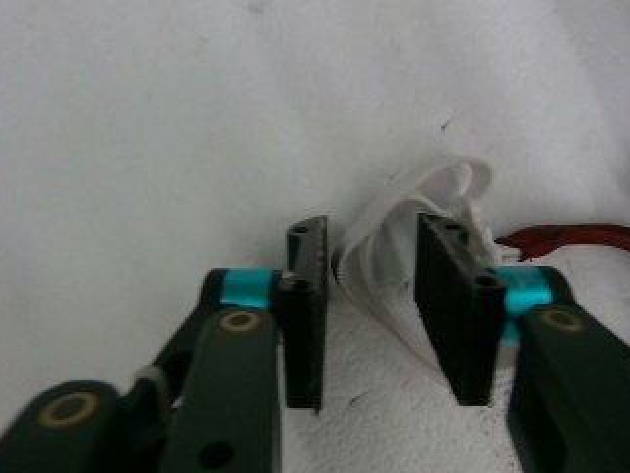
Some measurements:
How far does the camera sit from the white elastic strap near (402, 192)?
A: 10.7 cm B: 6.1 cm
A
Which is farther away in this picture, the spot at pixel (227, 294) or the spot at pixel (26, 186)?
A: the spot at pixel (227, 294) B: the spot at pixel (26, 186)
B
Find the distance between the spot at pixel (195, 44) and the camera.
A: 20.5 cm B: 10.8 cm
B
